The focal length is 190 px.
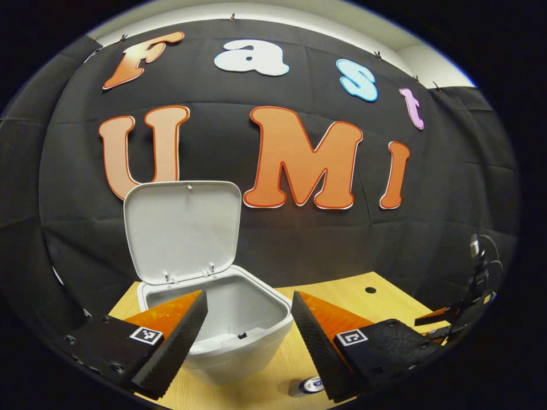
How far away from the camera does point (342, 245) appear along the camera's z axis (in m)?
0.669

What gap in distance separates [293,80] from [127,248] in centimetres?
85.6

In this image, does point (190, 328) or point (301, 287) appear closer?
point (190, 328)

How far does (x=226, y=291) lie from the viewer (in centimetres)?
37.8

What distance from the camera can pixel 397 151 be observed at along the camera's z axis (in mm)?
605

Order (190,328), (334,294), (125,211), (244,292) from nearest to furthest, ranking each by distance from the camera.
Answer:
1. (190,328)
2. (125,211)
3. (244,292)
4. (334,294)

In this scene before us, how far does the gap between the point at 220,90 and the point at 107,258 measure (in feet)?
2.526

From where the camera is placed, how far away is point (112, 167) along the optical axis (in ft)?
1.244

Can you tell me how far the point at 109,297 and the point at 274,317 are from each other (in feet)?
2.523

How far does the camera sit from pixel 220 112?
0.423m

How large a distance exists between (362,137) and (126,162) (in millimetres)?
759

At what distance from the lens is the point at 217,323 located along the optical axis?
39.2cm

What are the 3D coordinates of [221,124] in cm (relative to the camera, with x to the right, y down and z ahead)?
(-13.1, -24.5, 43.2)

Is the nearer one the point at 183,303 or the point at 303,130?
the point at 183,303

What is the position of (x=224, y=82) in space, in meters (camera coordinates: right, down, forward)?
(-0.124, -0.407, 0.404)

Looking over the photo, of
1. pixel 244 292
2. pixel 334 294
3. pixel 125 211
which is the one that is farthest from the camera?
pixel 334 294

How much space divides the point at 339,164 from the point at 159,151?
20.88 inches

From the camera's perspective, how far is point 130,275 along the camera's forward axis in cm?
51.7

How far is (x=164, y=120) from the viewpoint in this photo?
1.243ft

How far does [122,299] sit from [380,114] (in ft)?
4.269

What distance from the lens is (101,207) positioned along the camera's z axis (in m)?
0.397

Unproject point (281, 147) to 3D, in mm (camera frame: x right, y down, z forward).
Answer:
(26, -180, 486)

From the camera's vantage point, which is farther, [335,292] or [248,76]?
[335,292]
